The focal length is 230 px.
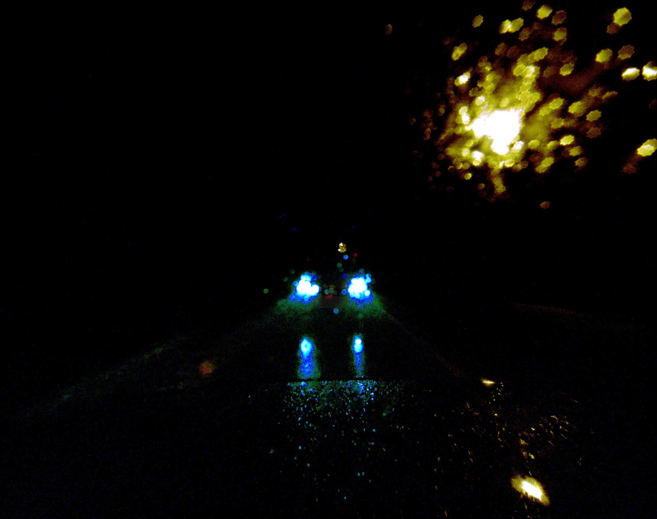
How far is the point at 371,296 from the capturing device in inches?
428

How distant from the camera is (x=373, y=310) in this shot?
7602mm

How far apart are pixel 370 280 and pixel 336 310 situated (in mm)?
13184

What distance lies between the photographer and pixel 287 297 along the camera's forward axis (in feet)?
35.1

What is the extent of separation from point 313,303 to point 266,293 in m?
6.76

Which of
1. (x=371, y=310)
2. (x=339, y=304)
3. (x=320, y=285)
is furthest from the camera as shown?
(x=371, y=310)

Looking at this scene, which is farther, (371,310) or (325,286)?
(371,310)

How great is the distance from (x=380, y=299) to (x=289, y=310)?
12.9 ft

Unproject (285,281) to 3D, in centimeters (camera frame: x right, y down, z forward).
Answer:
(-342, 153, 1787)

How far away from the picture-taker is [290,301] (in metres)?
9.69

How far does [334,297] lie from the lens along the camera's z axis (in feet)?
20.1

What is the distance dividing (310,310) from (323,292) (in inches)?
23.4

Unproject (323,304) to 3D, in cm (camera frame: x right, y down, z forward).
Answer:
(-17, 111, 603)

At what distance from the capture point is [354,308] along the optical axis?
238 inches

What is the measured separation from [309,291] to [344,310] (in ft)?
3.51

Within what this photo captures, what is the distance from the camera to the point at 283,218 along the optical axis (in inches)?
1647

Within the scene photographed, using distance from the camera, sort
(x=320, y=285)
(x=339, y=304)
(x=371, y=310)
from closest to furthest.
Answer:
(x=339, y=304) → (x=320, y=285) → (x=371, y=310)

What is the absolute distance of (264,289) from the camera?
13566mm

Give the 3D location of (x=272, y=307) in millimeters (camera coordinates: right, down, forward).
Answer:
(-2081, 1660, 8413)

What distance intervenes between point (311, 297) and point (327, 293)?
44 centimetres

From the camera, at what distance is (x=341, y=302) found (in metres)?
5.97
